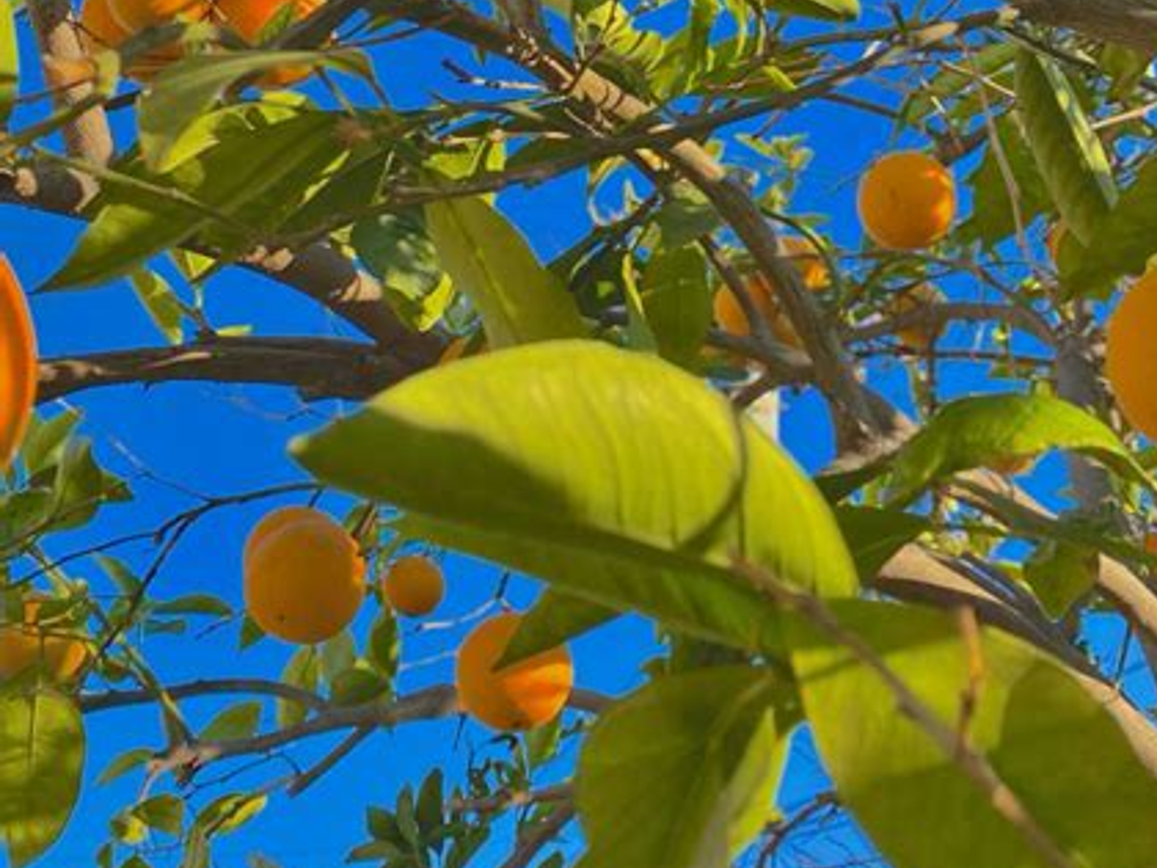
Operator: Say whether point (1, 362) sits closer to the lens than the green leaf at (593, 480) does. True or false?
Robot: false
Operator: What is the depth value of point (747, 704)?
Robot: about 525 mm
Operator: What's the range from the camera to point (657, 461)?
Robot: about 472 mm
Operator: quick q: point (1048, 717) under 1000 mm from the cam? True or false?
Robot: true
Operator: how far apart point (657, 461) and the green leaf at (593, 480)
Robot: about 12 mm
